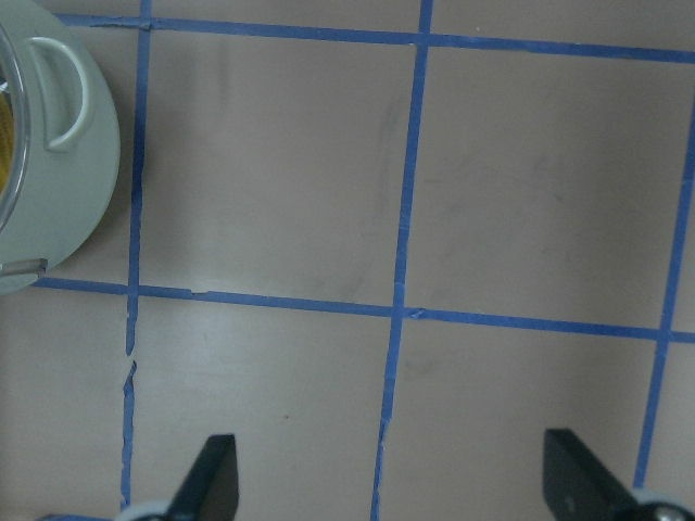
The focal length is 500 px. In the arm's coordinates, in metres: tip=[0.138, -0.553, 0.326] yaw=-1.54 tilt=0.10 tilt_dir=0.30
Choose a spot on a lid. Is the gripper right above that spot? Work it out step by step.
Lid: at (13, 100)
Spot straight below the gripper: (375, 321)
Offset right in the picture: about -0.236 m
Offset up in the picture: about 0.169 m
Picture right, in the arm's axes = (cos(yaw), sin(yaw)) = (cos(-1.54), sin(-1.54)) = (0.031, -1.000)
Picture up, in the arm's axes = (-sin(yaw), cos(yaw)) = (1.000, 0.031)
Move = offset right * picture right + offset up * picture up = -0.236 * (0.031, -1.000) + 0.169 * (1.000, 0.031) = (0.162, 0.241) m
Target = tip + move = (0.138, -0.553) + (0.162, 0.241) = (0.300, -0.312) m
Length of the move = sqrt(0.162^2 + 0.241^2) = 0.290 m
Lined up (within 0.02 m)? 0.290 >= 0.02, so no
